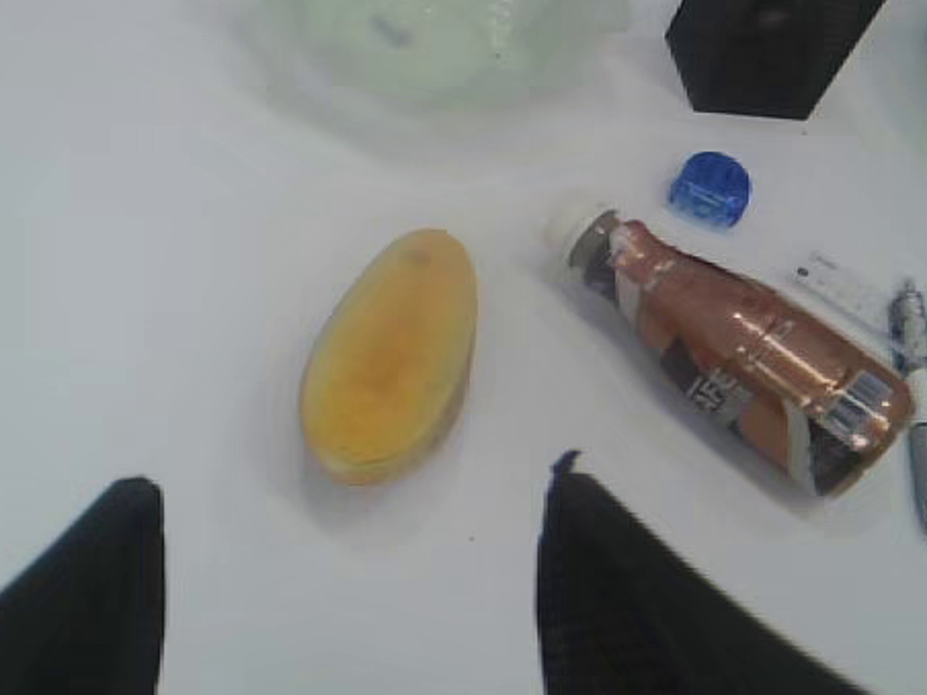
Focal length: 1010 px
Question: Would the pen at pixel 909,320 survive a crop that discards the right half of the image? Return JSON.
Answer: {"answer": "no"}

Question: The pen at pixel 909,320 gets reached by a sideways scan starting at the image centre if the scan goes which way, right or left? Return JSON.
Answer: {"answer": "right"}

